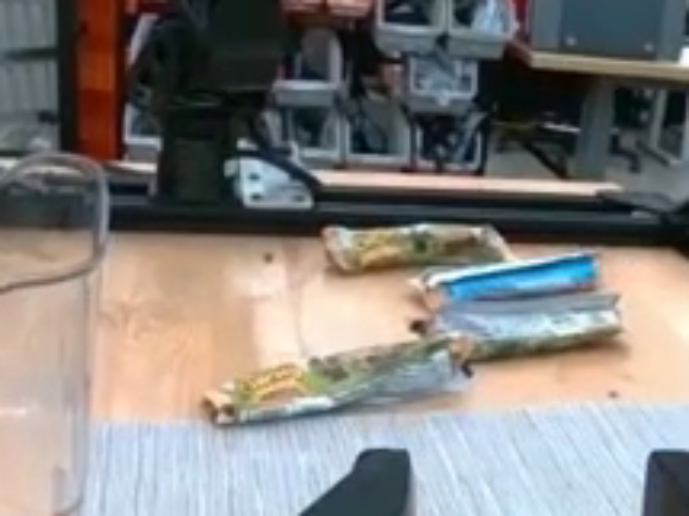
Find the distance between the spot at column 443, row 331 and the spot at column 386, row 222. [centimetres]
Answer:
20.4 centimeters
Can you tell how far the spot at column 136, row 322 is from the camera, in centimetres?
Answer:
58.8 centimeters
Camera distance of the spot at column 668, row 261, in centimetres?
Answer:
75.3 centimeters
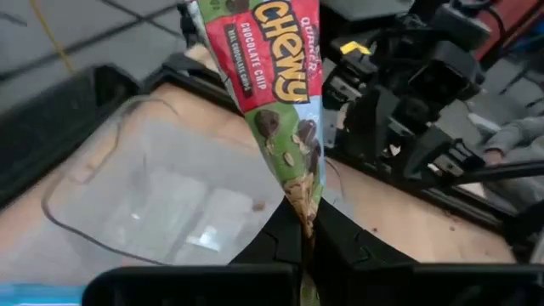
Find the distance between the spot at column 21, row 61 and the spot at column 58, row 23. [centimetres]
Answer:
52.3 centimeters
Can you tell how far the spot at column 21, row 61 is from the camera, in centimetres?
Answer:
160.4 centimeters
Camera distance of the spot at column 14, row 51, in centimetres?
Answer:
163.5 centimeters
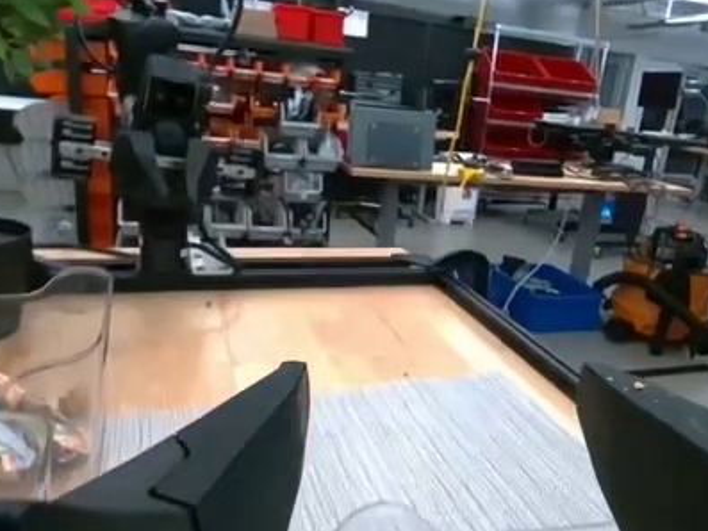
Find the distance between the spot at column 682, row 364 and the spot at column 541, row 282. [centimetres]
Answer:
76.8 centimeters
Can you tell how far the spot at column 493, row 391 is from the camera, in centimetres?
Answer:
53.6 centimeters
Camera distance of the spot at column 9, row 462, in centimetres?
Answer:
36.9 centimeters
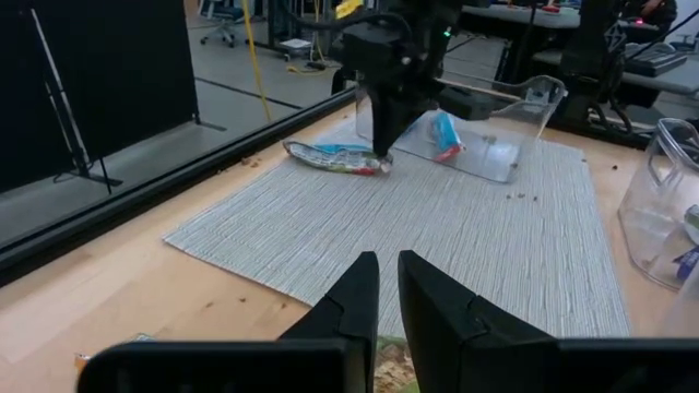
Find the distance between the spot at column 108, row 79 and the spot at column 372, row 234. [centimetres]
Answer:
223.0 centimeters
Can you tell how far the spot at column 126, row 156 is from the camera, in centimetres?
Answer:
218.1 centimeters
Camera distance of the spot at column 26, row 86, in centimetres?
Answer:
158.8 centimeters
